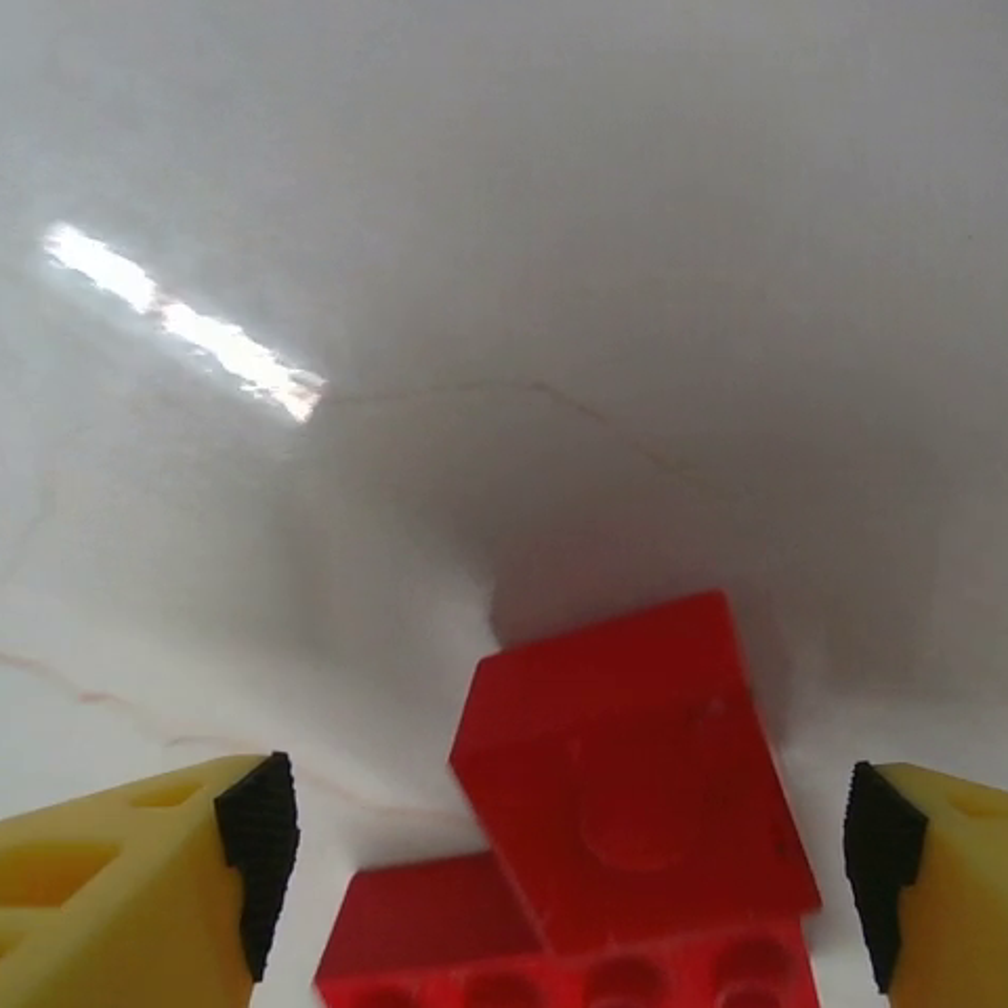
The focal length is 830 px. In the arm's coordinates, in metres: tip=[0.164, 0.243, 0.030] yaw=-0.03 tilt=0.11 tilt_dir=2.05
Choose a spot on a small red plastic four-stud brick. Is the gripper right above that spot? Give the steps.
Small red plastic four-stud brick: pixel (431, 933)
Spot straight below the gripper: (572, 799)
Gap right in the picture: about -0.019 m
Gap up in the picture: about -0.028 m
Picture right, in the arm's axes = (cos(yaw), sin(yaw)) = (cos(-0.03), sin(-0.03)) = (1.000, -0.030)
Picture up, in the arm's axes = (-sin(yaw), cos(yaw)) = (0.030, 1.000)
Move = gap right * picture right + gap up * picture up = -0.019 * (1.000, -0.030) + (-0.028) * (0.030, 1.000) = (-0.020, -0.027) m
New position = tip + move = (0.164, 0.243) + (-0.020, -0.027) = (0.144, 0.216) m
Length of the move = sqrt((-0.020)^2 + (-0.027)^2) = 0.034 m
Lined up (within 0.02 m)? 0.034 >= 0.02, so no
